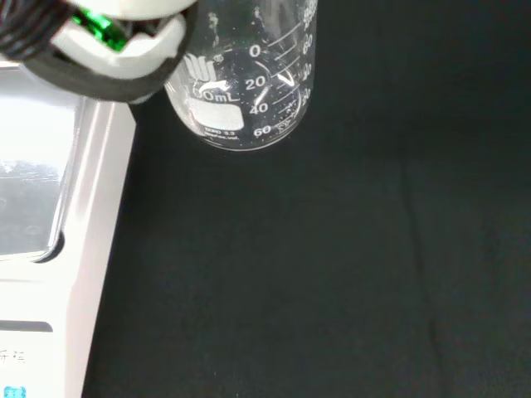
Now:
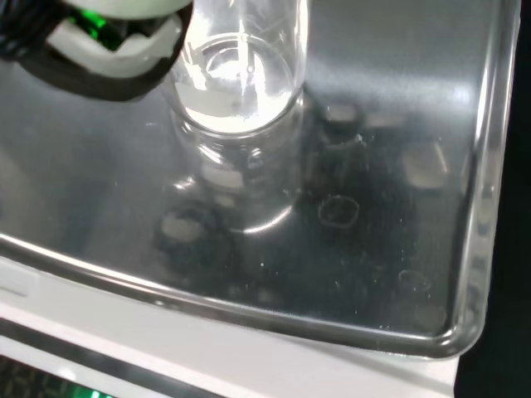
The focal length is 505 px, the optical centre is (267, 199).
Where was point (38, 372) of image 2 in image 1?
out of view
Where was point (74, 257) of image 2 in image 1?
out of view
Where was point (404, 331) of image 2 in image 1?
[25, 254]
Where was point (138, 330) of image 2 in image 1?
out of view
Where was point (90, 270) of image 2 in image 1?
out of view
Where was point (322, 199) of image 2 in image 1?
out of view
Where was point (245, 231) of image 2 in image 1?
out of view
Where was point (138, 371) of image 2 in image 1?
out of view
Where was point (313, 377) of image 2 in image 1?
out of view
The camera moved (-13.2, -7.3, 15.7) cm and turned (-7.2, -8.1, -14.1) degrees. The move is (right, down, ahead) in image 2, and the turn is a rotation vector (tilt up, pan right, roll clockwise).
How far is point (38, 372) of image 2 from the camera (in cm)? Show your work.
In image 1: out of view, so can't triangulate
Depth by eye ≈ 16.6 cm
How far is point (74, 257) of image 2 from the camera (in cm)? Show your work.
In image 1: out of view, so can't triangulate
Depth by eye ≈ 16.1 cm
